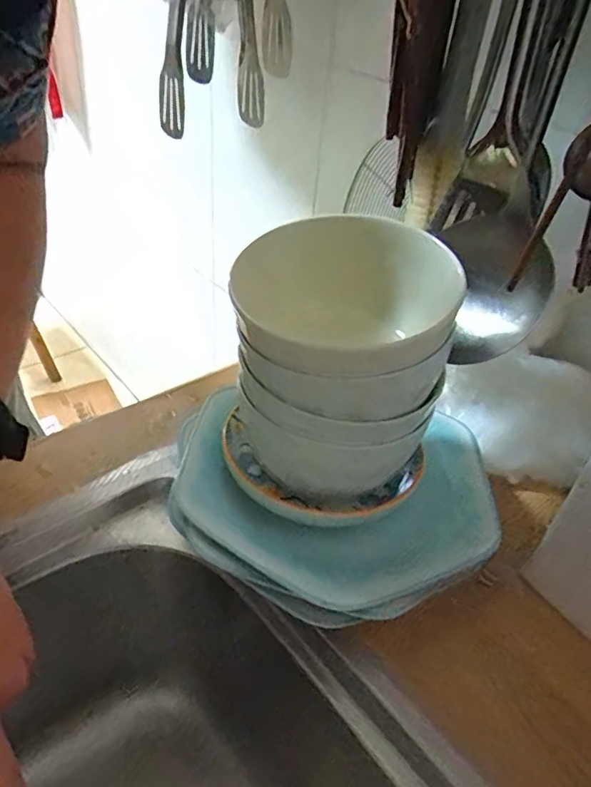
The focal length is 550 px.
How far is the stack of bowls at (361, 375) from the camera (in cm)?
32.3
